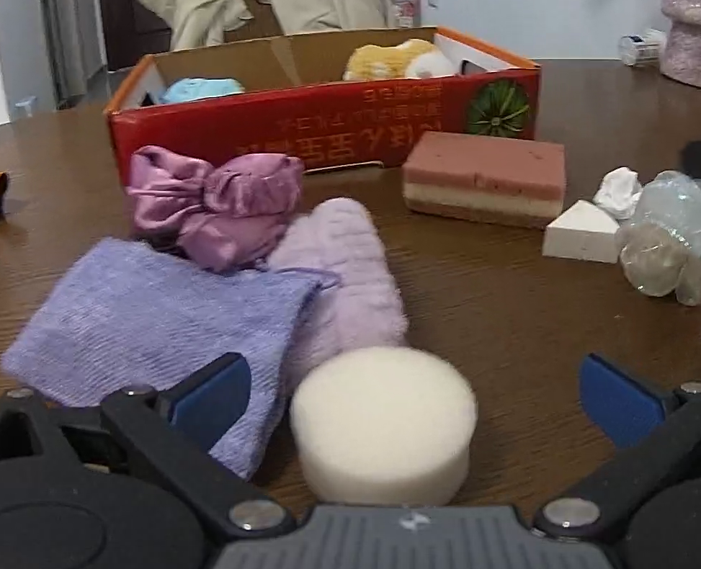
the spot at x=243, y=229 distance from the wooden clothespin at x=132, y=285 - Not visible
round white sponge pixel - x=384, y=423
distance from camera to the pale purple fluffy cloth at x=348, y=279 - 22 centimeters
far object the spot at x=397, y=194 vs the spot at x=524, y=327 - The spot at x=397, y=194
